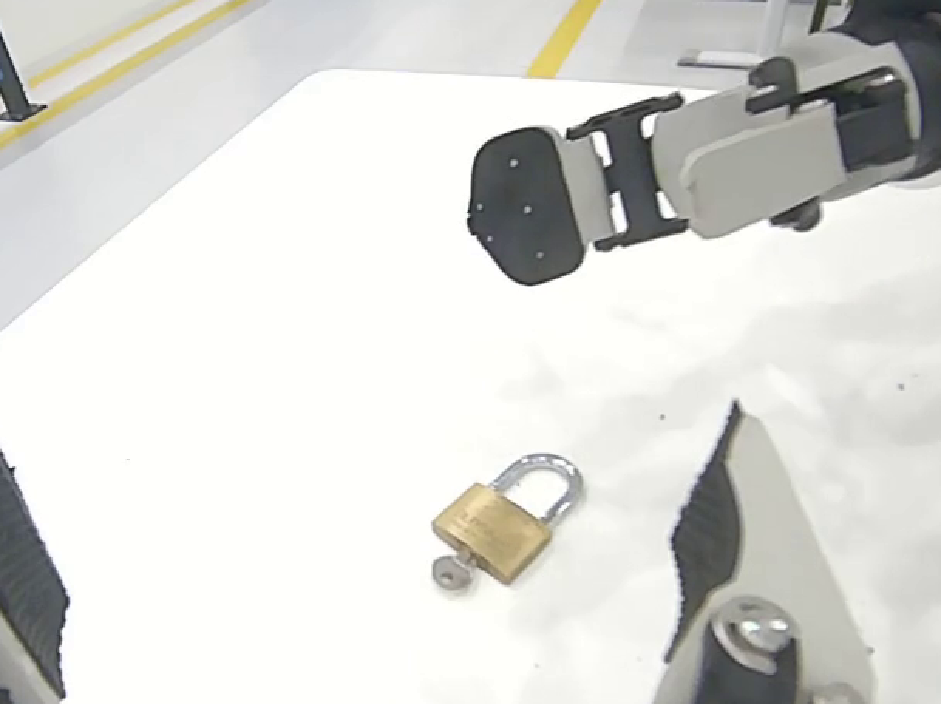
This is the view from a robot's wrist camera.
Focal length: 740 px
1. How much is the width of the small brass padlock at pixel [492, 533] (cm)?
4.3cm
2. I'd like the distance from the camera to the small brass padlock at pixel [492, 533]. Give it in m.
0.333m
